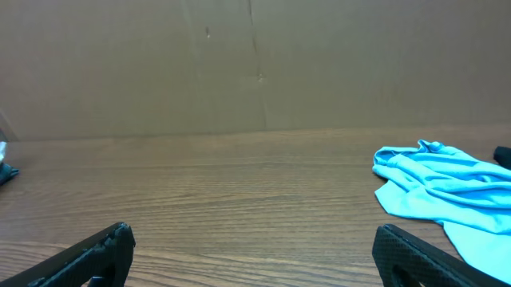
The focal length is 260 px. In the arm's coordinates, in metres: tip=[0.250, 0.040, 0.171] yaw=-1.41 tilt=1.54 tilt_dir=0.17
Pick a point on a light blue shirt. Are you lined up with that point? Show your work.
Light blue shirt: at (445, 187)
Going straight down, the gripper lands: below the picture
Error right in the picture ≈ 0.240 m
Error up in the picture ≈ 0.218 m
Picture right, in the arm's axes = (cos(yaw), sin(yaw)) = (cos(-1.41), sin(-1.41)) = (0.160, -0.987)
Picture up, in the arm's axes = (-sin(yaw), cos(yaw)) = (0.987, 0.160)
Move = error right × picture right + error up × picture up = 0.240 × (0.160, -0.987) + 0.218 × (0.987, 0.160) = (0.254, -0.202) m
New position = tip + move = (0.250, 0.040) + (0.254, -0.202) = (0.504, -0.162) m
Length of the move = √(0.254² + (-0.202)²) = 0.325 m
Lined up (within 0.02 m)? 0.325 ≥ 0.02, so no
